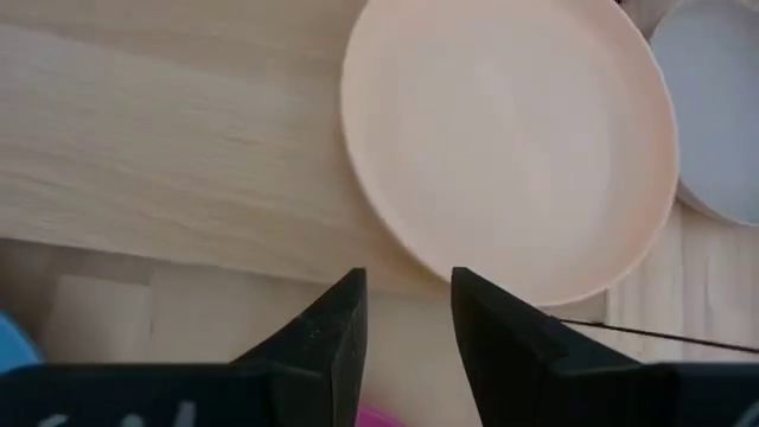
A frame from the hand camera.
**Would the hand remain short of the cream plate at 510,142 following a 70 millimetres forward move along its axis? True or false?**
True.

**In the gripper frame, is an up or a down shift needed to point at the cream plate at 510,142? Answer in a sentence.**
For pointing at the cream plate at 510,142, the required vertical shift in the gripper's own frame is up.

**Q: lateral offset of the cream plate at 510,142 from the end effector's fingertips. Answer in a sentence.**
The left/right gap between the gripper fingers and the cream plate at 510,142 measures 5.8 centimetres to the right.

